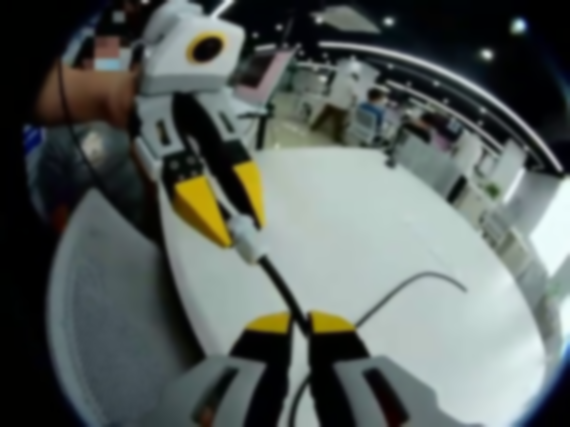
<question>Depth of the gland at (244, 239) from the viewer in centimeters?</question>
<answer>11.7 centimeters</answer>
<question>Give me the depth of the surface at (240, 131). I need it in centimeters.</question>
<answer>14.4 centimeters</answer>
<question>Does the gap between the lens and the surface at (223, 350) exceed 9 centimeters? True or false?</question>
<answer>true</answer>
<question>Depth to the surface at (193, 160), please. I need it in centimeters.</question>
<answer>10.6 centimeters</answer>
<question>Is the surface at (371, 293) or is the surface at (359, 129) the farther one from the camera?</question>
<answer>the surface at (359, 129)</answer>
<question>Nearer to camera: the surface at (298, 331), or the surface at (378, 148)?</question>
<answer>the surface at (298, 331)</answer>
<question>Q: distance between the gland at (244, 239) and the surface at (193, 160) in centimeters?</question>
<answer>6.3 centimeters</answer>
